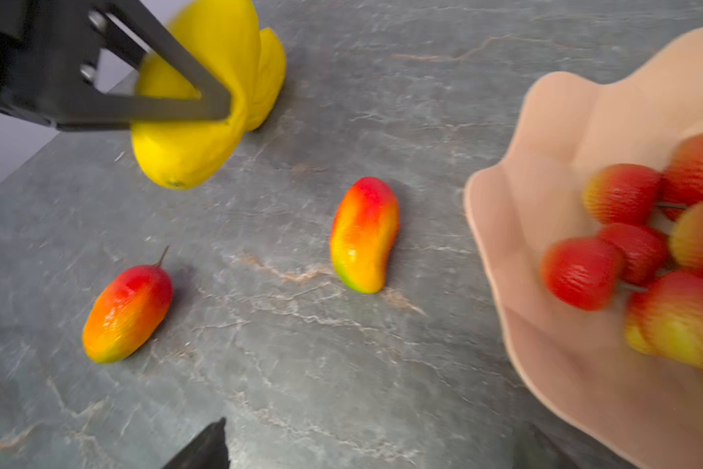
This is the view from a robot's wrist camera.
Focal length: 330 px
Q1. If the aim is to nudge the mango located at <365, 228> so it ends up nearer the wrinkled yellow fruit located at <183, 151>, should the gripper contact the mango on its left or right side from the camera's perspective?
A1. right

Q2. With scissors working up from the picture's bottom, which of the wrinkled yellow fruit located at <183, 151> or the mango do they reach first?
A2. the mango

Q3. If you cut the photo vertically between the mango and the wrinkled yellow fruit located at <183, 151>, would the wrinkled yellow fruit located at <183, 151> be on the right-hand piece?
A3. no

Q4. With y growing downward, would a filter keeping objects whose y is greater than the y of the mango keep the wrinkled yellow fruit located at <183, 151>?
A4. no

